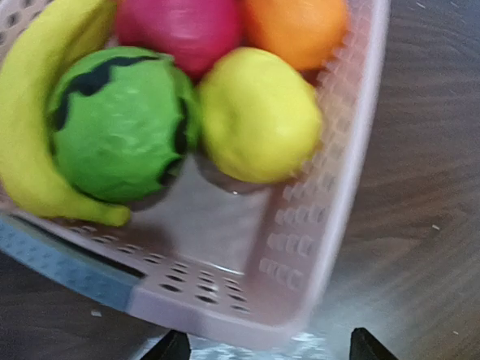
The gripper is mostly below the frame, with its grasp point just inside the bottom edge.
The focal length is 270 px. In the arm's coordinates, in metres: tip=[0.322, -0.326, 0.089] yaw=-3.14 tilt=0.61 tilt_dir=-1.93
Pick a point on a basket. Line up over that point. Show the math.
Basket: pixel (215, 264)
Spot straight below the gripper: (269, 343)
Gap right in the picture ≈ -0.017 m
Gap up in the picture ≈ 0.024 m
Picture right, in the arm's axes = (cos(yaw), sin(yaw)) = (cos(-3.14), sin(-3.14)) = (-1.000, -0.002)
Picture up, in the arm's axes = (-sin(yaw), cos(yaw)) = (0.002, -1.000)
Move = gap right × picture right + gap up × picture up = -0.017 × (-1.000, -0.002) + 0.024 × (0.002, -1.000) = (0.017, -0.024) m
Goal = tip + move = (0.322, -0.326) + (0.017, -0.024) = (0.339, -0.350) m
Length of the move = √(0.017² + (-0.024)²) = 0.029 m
Lined up to begin with (within 0.02 m)? 0.029 ≥ 0.02, so no
